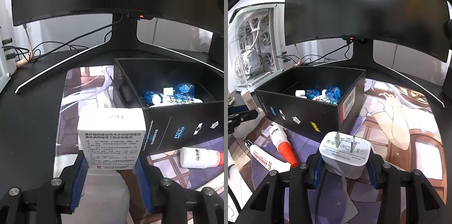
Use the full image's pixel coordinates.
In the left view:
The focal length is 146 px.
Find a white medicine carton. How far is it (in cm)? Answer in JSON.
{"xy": [112, 135], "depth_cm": 8.5}
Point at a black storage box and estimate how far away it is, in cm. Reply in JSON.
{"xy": [196, 122], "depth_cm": 13.9}
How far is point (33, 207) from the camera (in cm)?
6.0
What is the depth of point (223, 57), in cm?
43.7
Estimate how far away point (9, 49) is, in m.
0.275
